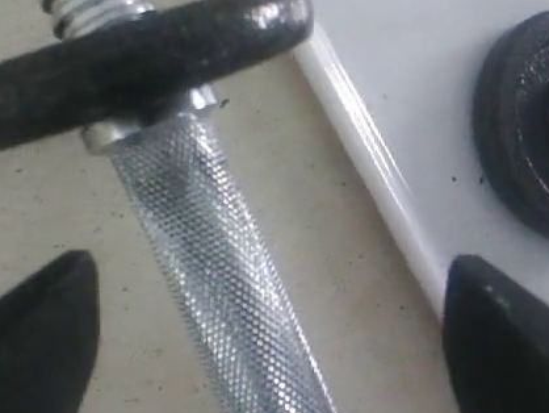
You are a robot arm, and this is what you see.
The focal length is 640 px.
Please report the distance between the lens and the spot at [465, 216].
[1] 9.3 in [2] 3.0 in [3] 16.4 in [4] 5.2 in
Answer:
1
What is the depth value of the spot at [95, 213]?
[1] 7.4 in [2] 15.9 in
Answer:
1
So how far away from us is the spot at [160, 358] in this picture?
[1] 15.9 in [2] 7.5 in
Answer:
2
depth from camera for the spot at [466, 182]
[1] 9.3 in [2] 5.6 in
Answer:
1
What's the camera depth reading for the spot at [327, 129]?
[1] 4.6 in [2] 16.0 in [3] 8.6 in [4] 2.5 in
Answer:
3
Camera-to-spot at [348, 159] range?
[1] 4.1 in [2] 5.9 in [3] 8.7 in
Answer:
3
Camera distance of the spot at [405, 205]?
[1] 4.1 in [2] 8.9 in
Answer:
2
